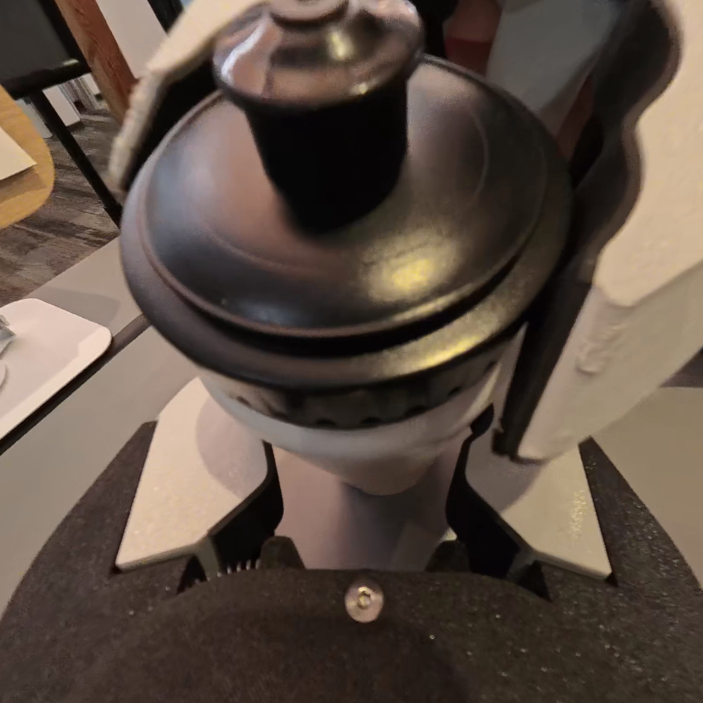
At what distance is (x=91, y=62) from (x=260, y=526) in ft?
10.218

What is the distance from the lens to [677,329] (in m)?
0.036

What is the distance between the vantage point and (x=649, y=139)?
39 mm

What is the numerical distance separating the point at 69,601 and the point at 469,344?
2.80 inches

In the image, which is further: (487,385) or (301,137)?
(487,385)

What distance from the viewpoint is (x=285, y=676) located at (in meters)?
0.040

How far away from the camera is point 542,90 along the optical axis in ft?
0.283

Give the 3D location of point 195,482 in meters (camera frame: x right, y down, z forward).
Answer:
(-0.033, 0.028, 0.071)

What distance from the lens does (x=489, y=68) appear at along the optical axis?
0.306 ft

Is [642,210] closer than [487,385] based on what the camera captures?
Yes

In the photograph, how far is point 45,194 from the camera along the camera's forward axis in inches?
10.20

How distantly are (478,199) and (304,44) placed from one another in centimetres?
2.4

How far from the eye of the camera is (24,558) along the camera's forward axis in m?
0.216

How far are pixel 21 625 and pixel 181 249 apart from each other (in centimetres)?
6.0

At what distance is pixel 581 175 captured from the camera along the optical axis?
69 millimetres

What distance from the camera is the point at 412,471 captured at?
0.098 metres

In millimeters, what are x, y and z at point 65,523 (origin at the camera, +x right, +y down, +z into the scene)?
(-54, 33, 64)

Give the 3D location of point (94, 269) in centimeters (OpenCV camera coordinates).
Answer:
(-30.7, -9.6, 42.3)

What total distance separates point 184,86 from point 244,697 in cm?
9.2
